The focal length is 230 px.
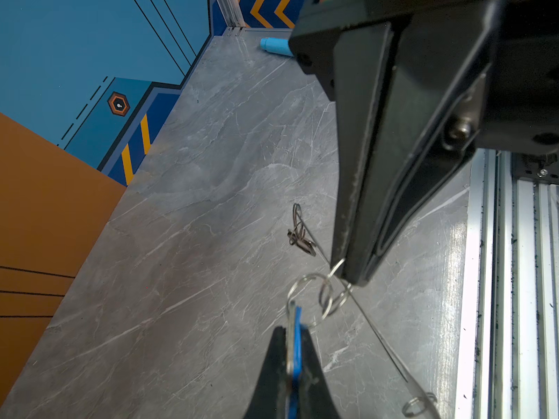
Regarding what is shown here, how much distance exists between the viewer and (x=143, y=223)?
1.729ft

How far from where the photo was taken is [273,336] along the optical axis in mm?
87

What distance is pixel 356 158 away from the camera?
77 mm

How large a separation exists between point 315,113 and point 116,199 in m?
0.493

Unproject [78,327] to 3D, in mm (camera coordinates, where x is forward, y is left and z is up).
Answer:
(474, 384, -211)

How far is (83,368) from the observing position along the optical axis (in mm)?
443

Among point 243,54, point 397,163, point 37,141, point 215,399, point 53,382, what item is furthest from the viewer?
point 243,54

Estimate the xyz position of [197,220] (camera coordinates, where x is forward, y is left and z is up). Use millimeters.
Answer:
(499, 169, -21)

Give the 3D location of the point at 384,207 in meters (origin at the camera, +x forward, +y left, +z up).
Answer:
(0.073, -0.033, 0.001)

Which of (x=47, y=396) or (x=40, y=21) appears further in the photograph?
(x=47, y=396)

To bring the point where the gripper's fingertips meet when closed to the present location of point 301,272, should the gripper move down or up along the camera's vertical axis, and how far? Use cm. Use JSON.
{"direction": "down", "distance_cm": 5.3}

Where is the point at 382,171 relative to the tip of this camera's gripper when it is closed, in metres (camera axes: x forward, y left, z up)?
(-0.023, -0.028, 0.060)

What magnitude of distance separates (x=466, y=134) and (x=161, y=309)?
0.504 m

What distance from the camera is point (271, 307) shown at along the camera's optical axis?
0.403 m

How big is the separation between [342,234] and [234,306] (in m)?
0.382

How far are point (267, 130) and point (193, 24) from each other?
38.5cm

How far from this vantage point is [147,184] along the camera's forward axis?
565 mm

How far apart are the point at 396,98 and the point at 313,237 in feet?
1.208

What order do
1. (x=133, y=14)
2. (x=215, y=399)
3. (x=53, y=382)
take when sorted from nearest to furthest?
(x=215, y=399), (x=53, y=382), (x=133, y=14)

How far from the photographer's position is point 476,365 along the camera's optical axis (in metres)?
0.319

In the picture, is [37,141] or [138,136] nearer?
[37,141]

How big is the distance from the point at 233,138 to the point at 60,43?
320 mm

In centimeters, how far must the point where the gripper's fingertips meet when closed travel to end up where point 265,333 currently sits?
32.9

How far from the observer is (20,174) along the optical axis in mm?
406

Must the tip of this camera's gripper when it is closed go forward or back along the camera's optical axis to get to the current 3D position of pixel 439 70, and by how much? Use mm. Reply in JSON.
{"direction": "back", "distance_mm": 33}

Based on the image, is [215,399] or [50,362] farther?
[50,362]

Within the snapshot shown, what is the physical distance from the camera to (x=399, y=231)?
9.3 cm
